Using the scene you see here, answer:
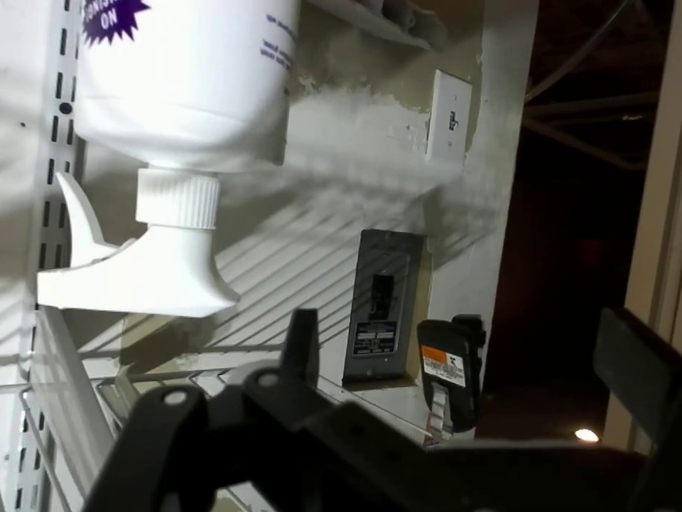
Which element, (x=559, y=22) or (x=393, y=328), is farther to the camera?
(x=559, y=22)

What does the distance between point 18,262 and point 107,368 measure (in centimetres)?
11.1

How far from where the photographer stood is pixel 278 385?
11.3cm

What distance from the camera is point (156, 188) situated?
0.200 metres

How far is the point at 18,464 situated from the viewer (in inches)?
16.11

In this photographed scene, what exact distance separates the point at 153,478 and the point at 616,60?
10.122 feet

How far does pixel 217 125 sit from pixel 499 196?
0.624m

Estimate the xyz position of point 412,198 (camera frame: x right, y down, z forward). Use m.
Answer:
(0.089, -0.071, 0.641)

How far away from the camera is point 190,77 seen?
0.580ft

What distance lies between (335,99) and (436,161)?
171 millimetres

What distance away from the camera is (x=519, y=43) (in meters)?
0.725

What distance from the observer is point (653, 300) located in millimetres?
1312

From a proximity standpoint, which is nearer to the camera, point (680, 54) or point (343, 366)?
point (343, 366)

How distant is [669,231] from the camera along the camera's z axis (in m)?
1.293

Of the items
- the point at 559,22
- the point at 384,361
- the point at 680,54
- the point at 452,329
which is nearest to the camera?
the point at 452,329

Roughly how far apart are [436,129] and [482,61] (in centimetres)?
12.3

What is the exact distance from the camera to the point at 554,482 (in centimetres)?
8.5

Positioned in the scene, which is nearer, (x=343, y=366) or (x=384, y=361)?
(x=343, y=366)

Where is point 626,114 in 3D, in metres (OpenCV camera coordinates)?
(1.001, -0.495, 1.791)

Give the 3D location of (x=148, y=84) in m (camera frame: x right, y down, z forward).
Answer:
(-0.064, -0.057, 0.176)

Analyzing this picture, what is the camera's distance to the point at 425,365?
0.402m

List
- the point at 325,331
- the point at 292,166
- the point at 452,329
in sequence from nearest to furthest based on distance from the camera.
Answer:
1. the point at 452,329
2. the point at 292,166
3. the point at 325,331

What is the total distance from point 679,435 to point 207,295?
0.550 ft
